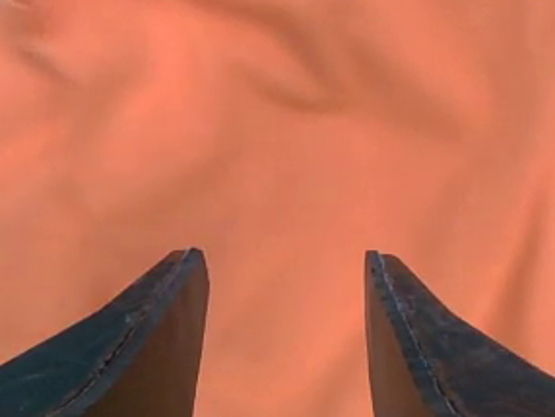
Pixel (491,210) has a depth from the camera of 22.2 centimeters.
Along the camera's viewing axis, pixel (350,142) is 21.4 centimeters out.
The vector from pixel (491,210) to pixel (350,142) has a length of 4.8 centimeters.
